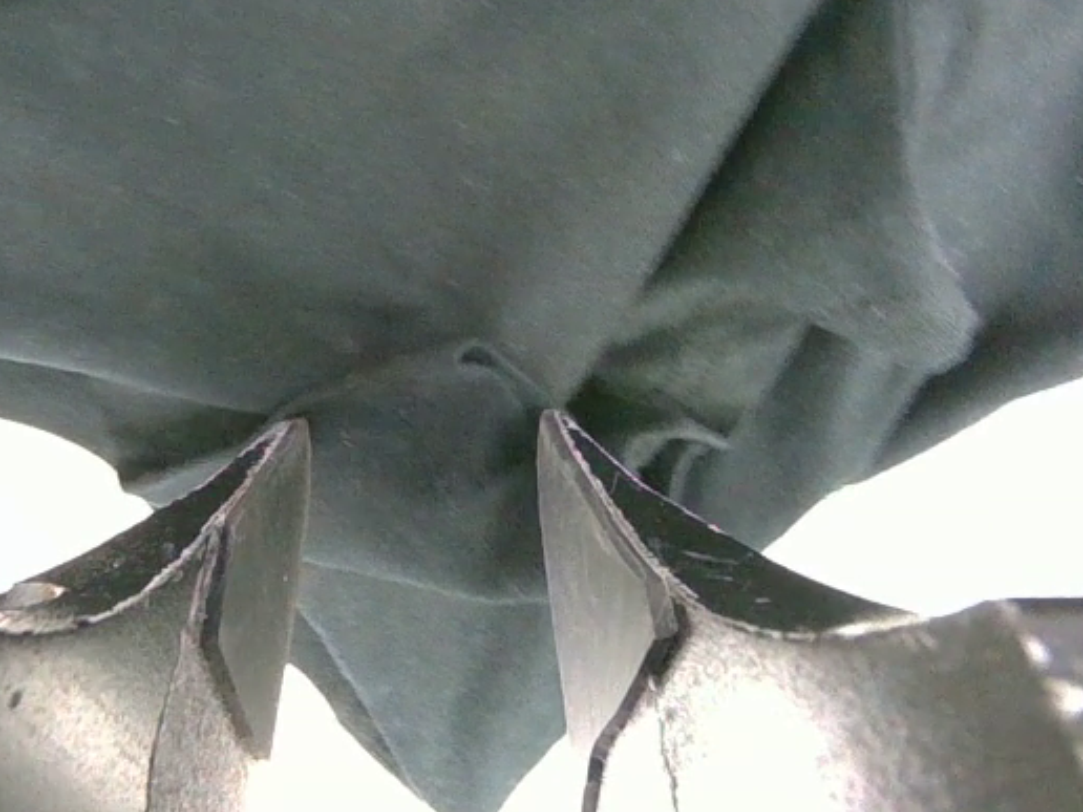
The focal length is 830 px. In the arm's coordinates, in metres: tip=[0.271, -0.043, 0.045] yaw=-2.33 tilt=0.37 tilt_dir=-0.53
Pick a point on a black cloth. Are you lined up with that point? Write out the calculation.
Black cloth: at (414, 139)
Going straight down, the gripper lands at: (420, 435)
Offset right in the picture ≈ -0.001 m
Offset up in the picture ≈ 0.053 m
Picture right, in the arm's axes = (cos(yaw), sin(yaw)) = (cos(-2.33), sin(-2.33)) = (-0.688, -0.725)
Picture up, in the arm's axes = (-sin(yaw), cos(yaw)) = (0.725, -0.688)
Move = offset right · picture right + offset up · picture up = -0.001 · (-0.688, -0.725) + 0.053 · (0.725, -0.688) = (0.039, -0.036) m
Target = tip + move = (0.271, -0.043) + (0.039, -0.036) = (0.310, -0.079) m
Length of the move = √(0.039² + (-0.036)²) = 0.053 m
Lined up (within 0.02 m)? 0.053 ≥ 0.02, so no
